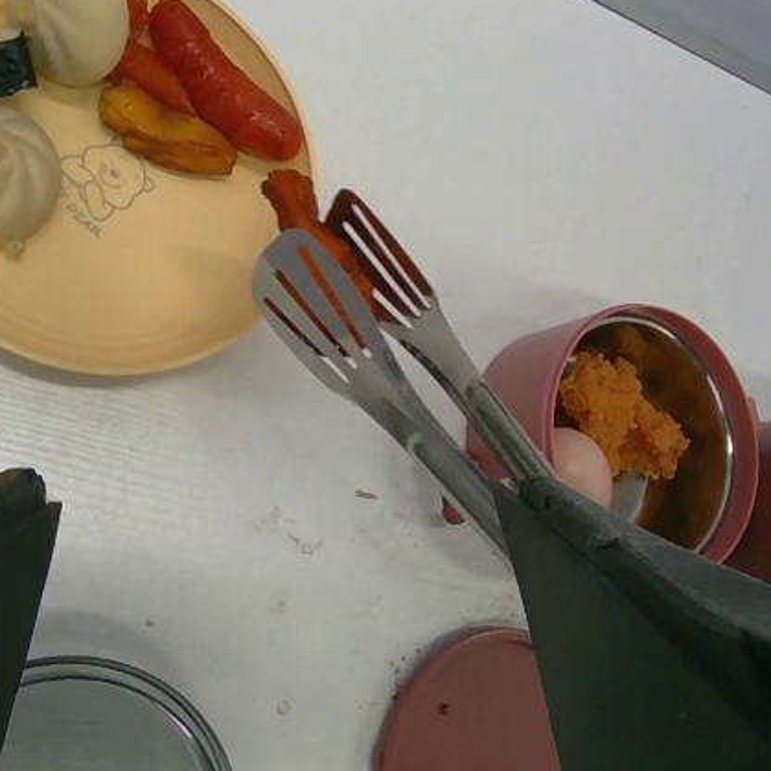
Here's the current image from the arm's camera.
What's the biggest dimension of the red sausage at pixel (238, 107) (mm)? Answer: 92 mm
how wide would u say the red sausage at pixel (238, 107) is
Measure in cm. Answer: 2.8 cm
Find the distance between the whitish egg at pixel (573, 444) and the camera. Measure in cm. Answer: 41.4 cm
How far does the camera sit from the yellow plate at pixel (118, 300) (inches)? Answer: 14.5 in
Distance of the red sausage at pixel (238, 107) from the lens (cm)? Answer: 37.4 cm
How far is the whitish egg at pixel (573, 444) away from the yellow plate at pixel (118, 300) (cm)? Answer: 24.0 cm
